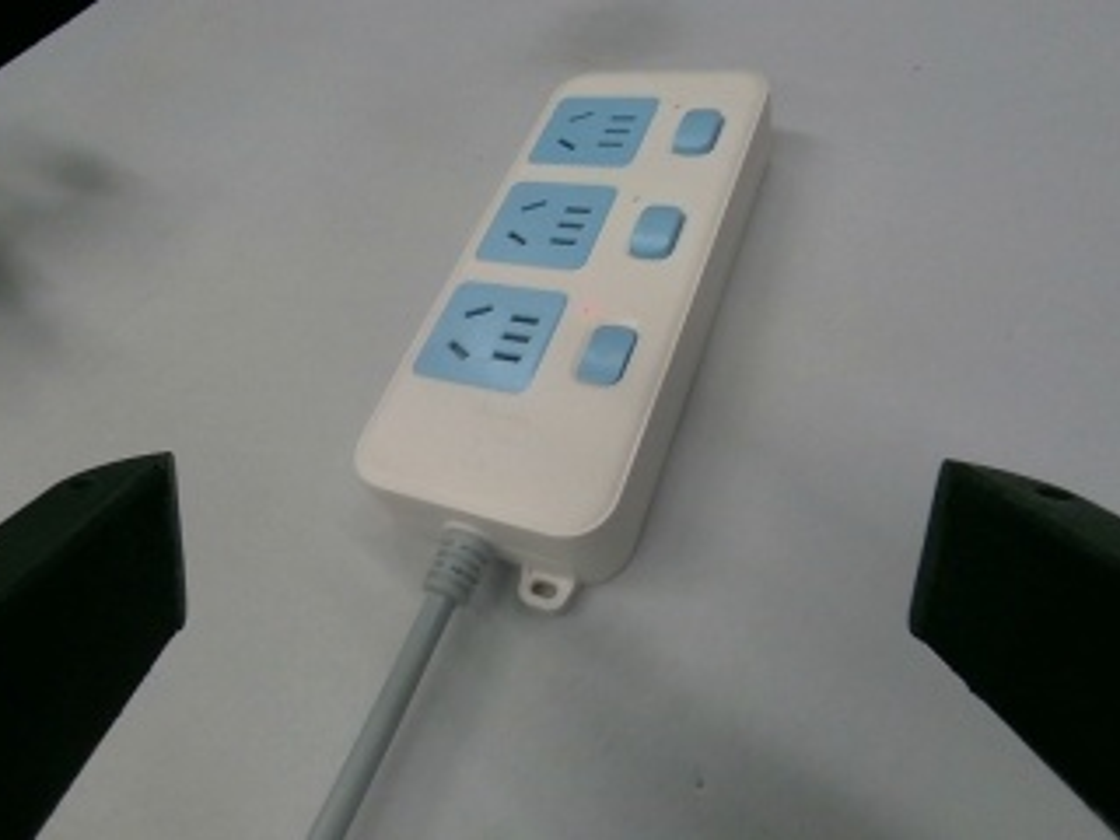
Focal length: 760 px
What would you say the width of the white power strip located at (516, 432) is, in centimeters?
7.4

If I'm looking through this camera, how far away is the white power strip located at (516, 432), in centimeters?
18.2

